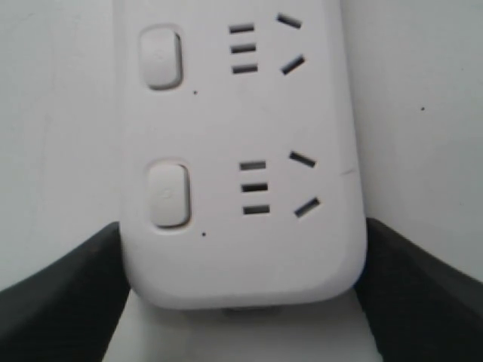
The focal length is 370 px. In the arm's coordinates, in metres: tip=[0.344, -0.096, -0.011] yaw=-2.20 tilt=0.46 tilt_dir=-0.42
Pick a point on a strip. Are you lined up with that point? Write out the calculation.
Strip: at (241, 136)
Spot straight below the gripper: (245, 263)
Offset right in the picture: about 0.001 m
Offset up in the picture: about 0.038 m
Picture right, in the arm's axes = (cos(yaw), sin(yaw)) = (cos(-2.20), sin(-2.20)) = (-0.589, -0.808)
Picture up, in the arm's axes = (-sin(yaw), cos(yaw)) = (0.808, -0.589)
Move = offset right * picture right + offset up * picture up = 0.001 * (-0.589, -0.808) + 0.038 * (0.808, -0.589) = (0.030, -0.023) m
New position = tip + move = (0.344, -0.096) + (0.030, -0.023) = (0.374, -0.119) m
Length of the move = sqrt(0.030^2 + (-0.023)^2) = 0.038 m
Lined up (within 0.02 m)? 0.038 >= 0.02, so no
